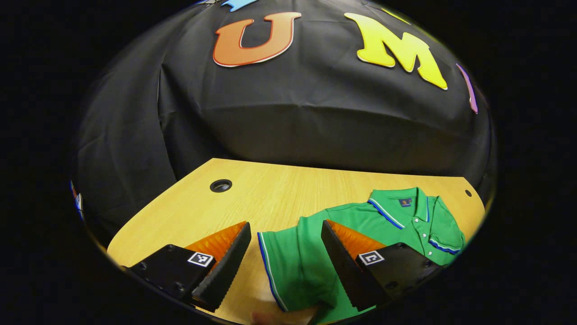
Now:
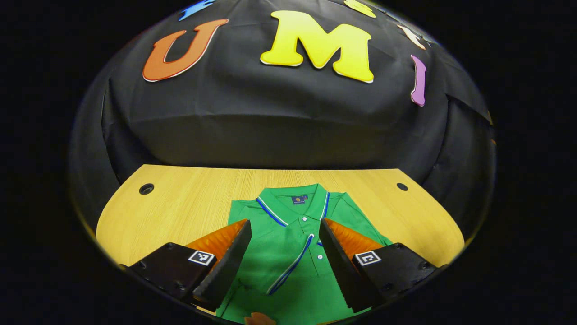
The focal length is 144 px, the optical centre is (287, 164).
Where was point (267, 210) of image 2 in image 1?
[383, 213]
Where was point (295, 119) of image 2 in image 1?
[396, 119]
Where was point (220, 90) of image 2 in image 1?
[320, 80]
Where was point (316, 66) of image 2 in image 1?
[406, 69]
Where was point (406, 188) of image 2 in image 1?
[471, 195]
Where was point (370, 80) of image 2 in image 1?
[446, 87]
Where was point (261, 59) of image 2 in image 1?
[359, 56]
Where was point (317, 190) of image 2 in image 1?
[419, 193]
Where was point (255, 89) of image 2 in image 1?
[359, 84]
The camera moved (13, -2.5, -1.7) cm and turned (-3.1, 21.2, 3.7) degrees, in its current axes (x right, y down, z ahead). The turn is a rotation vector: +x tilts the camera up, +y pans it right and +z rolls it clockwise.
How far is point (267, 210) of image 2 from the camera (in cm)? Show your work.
Match in image 1: (383, 213)
Lens distortion: too large to triangulate
Estimated depth ~ 26.5 cm
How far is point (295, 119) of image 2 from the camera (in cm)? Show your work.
Match in image 1: (396, 119)
Lens distortion: too large to triangulate
Estimated depth ~ 35.3 cm
